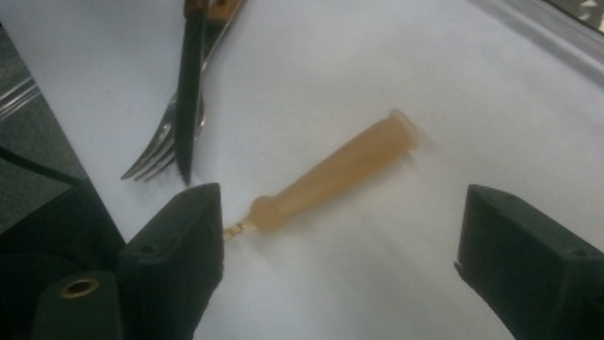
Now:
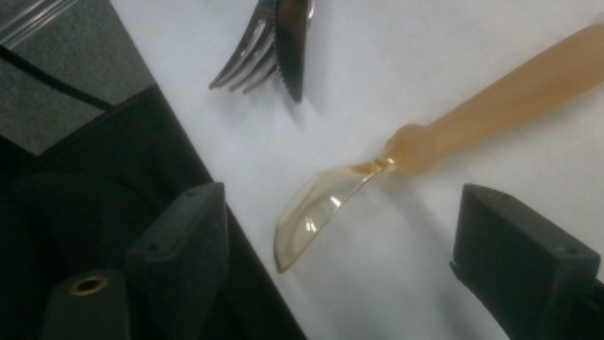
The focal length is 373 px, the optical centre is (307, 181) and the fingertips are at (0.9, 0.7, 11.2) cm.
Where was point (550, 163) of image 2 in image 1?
[371, 215]
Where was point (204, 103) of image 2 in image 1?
[123, 191]
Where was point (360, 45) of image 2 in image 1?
[238, 138]
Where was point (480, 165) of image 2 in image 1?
[322, 220]
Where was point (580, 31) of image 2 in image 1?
[379, 121]
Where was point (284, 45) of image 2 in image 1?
[179, 144]
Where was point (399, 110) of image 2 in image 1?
[264, 183]
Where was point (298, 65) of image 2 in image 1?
[188, 158]
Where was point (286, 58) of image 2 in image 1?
[181, 154]
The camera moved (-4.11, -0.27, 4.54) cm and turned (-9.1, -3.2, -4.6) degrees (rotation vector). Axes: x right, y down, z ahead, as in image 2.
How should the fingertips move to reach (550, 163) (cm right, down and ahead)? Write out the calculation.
Match in image 1: (371, 215)
Lens distortion: small
With the camera's turn undone = (371, 215) rotated by (9.1, 3.2, 4.6) degrees = (392, 162)
Parallax in x = 392 - 550 = -158 px
Pixels from centre = 392 - 307 = 85 px
Depth = (focal length × move right - pixels from centre × move ahead) / parallax = (373 × (-4.11) - 85 × 4.54) / (-158) = (-1533.03 - 385.9) / (-158) = -1918.93 / (-158) = 12.1 cm
Right of the camera = (x - centre x) × depth / focal length = (550 - 307) × 12.1 / 373 = 7.9 cm
Down from the camera = (y - centre y) × depth / focal length = (163 - 181) × 12.1 / 373 = -0.6 cm
From the fingertips = (right, down, depth) - fingertips = (7.9, -0.6, 12.1) - (0.9, 0.7, 11.2) = (7.0, -1.3, 0.9) cm
Is that point where the fingertips would close? no
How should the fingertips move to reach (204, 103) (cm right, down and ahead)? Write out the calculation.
Match in image 1: (123, 191)
Lens distortion: small
With the camera's turn undone = (123, 191) rotated by (9.1, 3.2, 4.6) degrees = (148, 118)
Parallax in x = 148 - 204 = -56 px
Pixels from centre = 148 - 307 = -159 px
Depth = (focal length × move right - pixels from centre × move ahead) / parallax = (373 × (-4.11) - (-159) × 4.54) / (-56) = (-1533.03 - (-721.86)) / (-56) = -811.17 / (-56) = 14.5 cm
Right of the camera = (x - centre x) × depth / focal length = (204 - 307) × 14.5 / 373 = -4.0 cm
Down from the camera = (y - centre y) × depth / focal length = (103 - 181) × 14.5 / 373 = -3.0 cm
From the fingertips = (right, down, depth) - fingertips = (-4.0, -3.0, 14.5) - (0.9, 0.7, 11.2) = (-4.9, -3.7, 3.3) cm
Is that point where the fingertips would close? no
